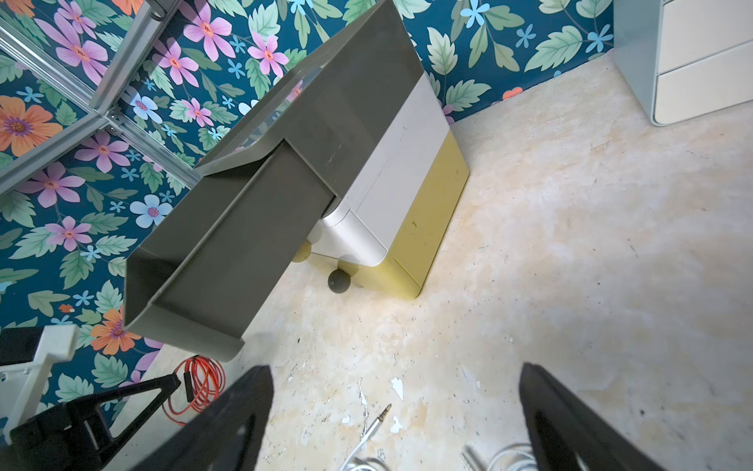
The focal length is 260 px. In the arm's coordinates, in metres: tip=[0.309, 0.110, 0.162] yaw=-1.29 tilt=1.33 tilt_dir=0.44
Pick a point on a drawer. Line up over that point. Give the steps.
Drawer: pixel (694, 23)
Where the gripper would land: (509, 455)
Gap right in the picture ≈ 0.237 m
Gap up in the picture ≈ 0.219 m
Picture right, in the arm's axes = (cos(yaw), sin(yaw)) = (cos(-1.29), sin(-1.29)) = (0.277, -0.961)
Picture up, in the arm's axes = (-sin(yaw), cos(yaw)) = (0.961, 0.277)
Move = gap right · picture right + gap up · picture up = 0.237 · (0.277, -0.961) + 0.219 · (0.961, 0.277) = (0.276, -0.167) m
Target = tip + move = (0.309, 0.110) + (0.276, -0.167) = (0.585, -0.057) m
Length of the move = √(0.276² + (-0.167)²) = 0.323 m
Already lined up (within 0.02 m)? 0.323 ≥ 0.02, so no
